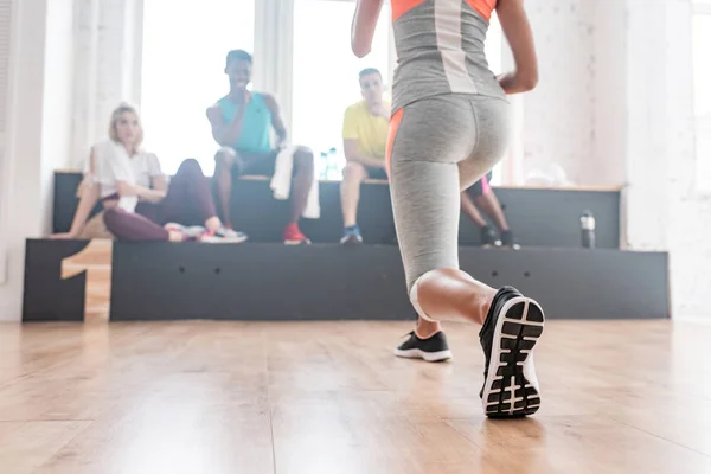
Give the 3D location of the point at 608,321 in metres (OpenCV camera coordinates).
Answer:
(1.26, 0.42, 3.19)

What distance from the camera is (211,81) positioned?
473 cm

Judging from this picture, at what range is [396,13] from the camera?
1.20 m

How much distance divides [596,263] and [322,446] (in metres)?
2.92

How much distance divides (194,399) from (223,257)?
2.00 meters

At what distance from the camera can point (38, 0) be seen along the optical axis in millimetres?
3104

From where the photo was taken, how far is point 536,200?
3.77 metres

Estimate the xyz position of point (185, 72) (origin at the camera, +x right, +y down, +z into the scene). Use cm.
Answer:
(-125, -120, 470)

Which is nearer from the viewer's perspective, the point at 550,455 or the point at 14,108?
the point at 550,455

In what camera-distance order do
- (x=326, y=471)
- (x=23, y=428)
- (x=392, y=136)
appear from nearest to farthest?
(x=326, y=471), (x=23, y=428), (x=392, y=136)

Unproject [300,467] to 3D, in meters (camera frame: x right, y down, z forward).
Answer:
(-0.06, 0.25, 0.69)

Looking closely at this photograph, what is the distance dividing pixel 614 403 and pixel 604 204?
3.05 metres

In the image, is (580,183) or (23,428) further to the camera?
(580,183)

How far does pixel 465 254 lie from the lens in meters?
3.21

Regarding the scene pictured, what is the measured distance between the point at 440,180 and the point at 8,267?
2.60 m

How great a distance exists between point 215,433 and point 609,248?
3.54 metres

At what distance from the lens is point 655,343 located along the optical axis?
221 cm

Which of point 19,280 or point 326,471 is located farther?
point 19,280

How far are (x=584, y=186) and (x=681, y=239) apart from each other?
3.33ft

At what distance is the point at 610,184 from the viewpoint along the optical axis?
13.6 ft

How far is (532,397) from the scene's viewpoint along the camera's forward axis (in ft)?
3.08

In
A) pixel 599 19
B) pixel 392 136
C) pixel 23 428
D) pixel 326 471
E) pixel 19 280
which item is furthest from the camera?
pixel 599 19

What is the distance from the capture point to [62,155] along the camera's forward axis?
136 inches
